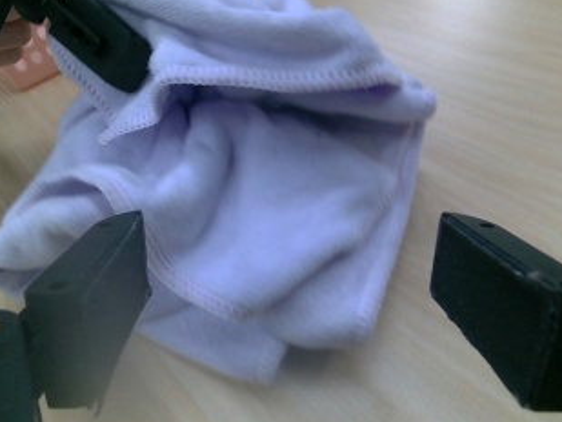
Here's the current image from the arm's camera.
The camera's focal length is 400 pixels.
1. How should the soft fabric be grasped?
Pinch a raised fold or edge between the jaws and lift gently.
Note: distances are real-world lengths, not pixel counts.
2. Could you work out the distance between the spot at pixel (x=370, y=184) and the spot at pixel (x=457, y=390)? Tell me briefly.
Around 87 mm.
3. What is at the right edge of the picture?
A black gripper jaw
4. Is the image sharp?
No, it's somewhat blurry.
